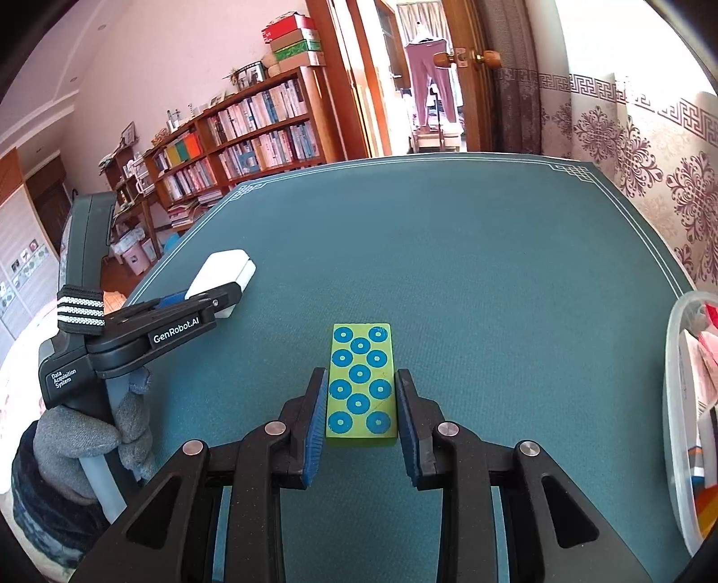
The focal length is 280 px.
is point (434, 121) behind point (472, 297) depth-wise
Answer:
Yep.
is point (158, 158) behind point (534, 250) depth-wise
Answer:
Yep.
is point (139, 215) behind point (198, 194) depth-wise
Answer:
Yep.
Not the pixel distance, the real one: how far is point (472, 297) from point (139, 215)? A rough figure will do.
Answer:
342 cm.
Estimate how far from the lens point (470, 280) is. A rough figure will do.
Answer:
21 cm.
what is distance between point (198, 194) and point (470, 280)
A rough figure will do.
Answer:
208 cm.
